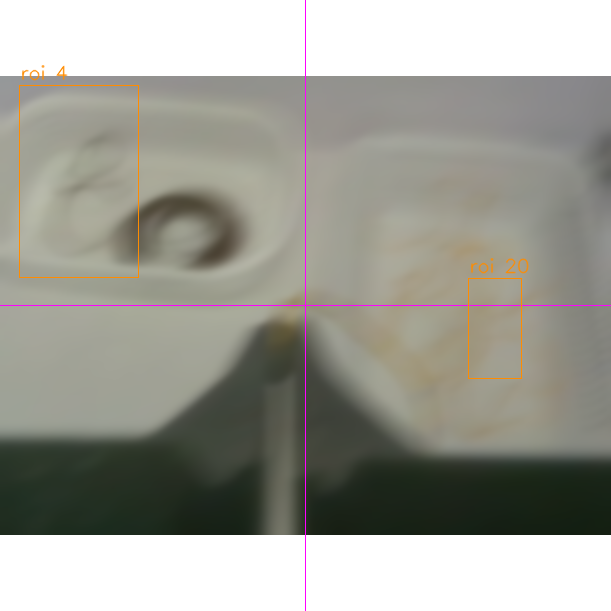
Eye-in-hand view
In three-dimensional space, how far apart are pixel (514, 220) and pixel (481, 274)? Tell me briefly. Around 9 centimeters, point to point.
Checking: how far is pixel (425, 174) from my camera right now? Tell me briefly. About 73 centimeters from the camera.
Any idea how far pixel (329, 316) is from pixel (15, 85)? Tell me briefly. Just about 49 centimeters.
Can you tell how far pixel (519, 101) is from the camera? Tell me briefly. About 74 centimeters.
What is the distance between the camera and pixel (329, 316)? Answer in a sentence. Its depth is about 69 centimeters.
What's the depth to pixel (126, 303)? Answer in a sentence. I'd estimate 71 centimeters.
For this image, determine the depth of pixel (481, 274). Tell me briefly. 72 centimeters.
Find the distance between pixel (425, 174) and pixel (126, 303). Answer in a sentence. It comes to 37 centimeters.
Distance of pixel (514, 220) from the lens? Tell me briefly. Close to 75 centimeters.
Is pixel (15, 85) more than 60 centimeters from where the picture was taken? yes
